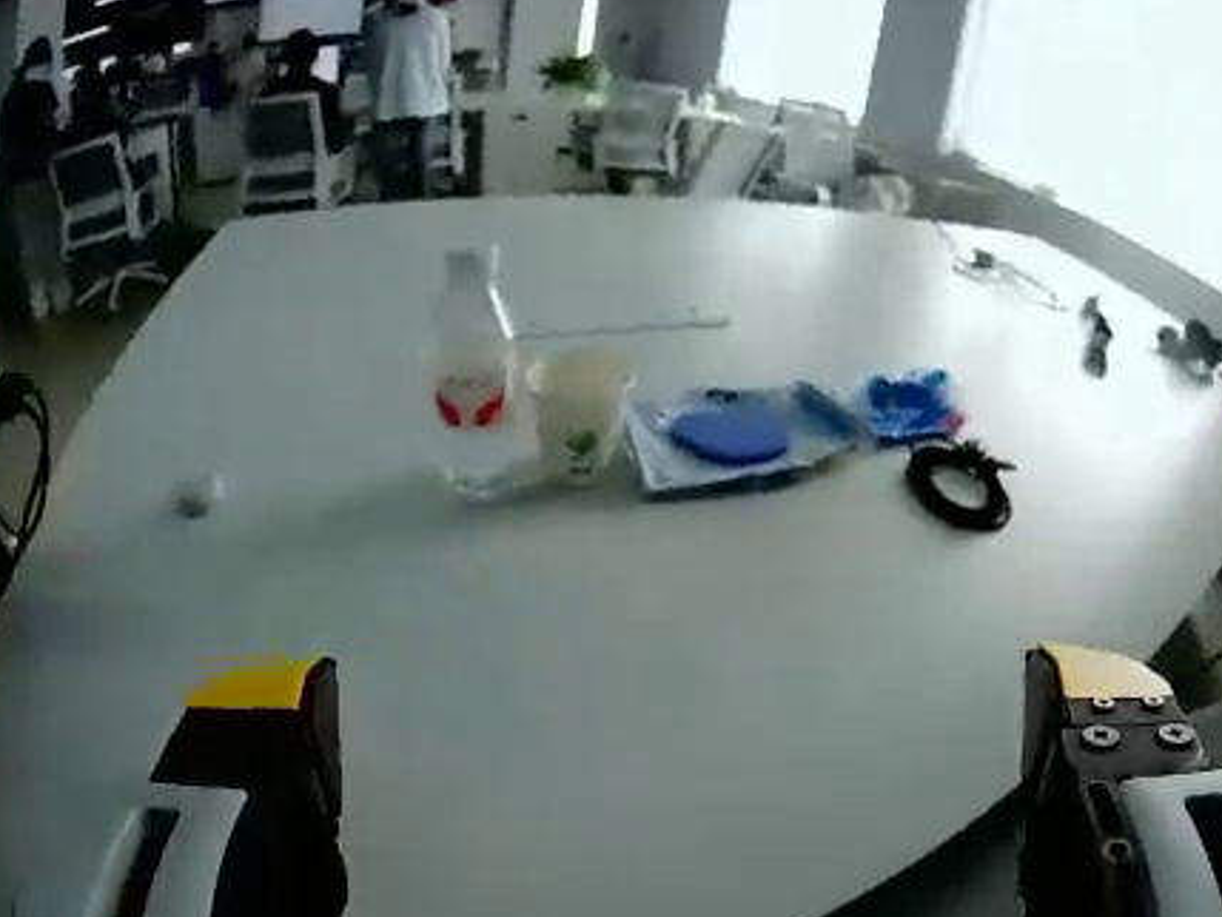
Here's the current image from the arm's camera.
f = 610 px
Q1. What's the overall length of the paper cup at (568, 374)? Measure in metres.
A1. 0.095 m.

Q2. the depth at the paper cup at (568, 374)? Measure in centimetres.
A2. 43.5 cm.

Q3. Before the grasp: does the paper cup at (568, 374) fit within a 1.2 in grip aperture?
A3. No.

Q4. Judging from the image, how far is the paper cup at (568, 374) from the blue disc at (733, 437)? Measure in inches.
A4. 5.9 in.

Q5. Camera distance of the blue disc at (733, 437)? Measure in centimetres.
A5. 49.9 cm.

